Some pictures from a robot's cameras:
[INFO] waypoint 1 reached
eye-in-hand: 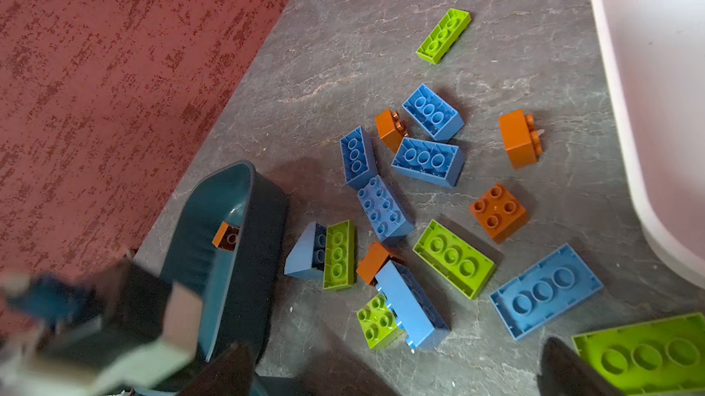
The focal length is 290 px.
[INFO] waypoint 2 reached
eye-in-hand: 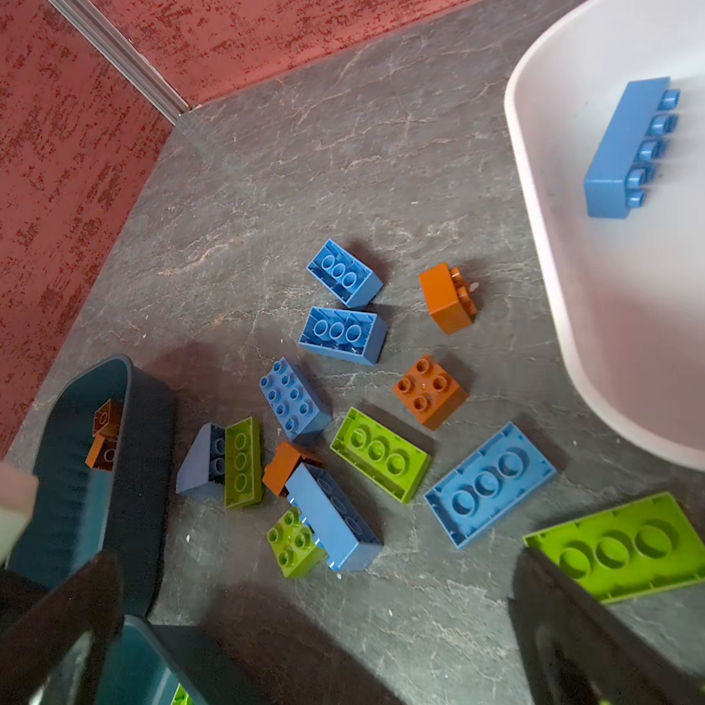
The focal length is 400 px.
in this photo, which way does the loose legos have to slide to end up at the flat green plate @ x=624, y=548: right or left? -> right
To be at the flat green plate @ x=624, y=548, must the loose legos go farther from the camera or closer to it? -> closer
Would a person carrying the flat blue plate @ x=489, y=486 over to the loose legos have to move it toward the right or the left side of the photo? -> left
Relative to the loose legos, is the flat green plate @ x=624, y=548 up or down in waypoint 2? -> down
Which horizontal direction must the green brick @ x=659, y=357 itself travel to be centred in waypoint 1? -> left
